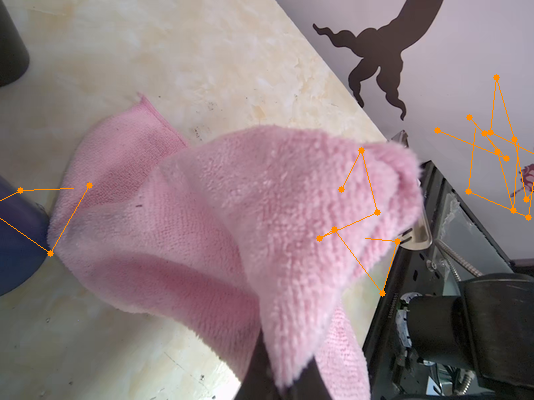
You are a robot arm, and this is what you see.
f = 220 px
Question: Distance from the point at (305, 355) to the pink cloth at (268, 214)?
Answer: Best guess: 0.038 meters.

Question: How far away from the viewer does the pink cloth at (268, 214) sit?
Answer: The depth is 0.065 meters.

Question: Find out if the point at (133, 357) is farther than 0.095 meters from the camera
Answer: Yes.

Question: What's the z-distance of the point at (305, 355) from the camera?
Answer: About 0.063 meters.

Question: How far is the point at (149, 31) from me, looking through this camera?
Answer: About 0.254 meters.

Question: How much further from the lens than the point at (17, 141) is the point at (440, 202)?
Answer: Close to 0.232 meters.

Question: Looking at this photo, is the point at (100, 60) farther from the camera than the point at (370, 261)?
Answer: Yes.

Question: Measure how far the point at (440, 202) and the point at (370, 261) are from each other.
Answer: Estimated: 0.449 meters.

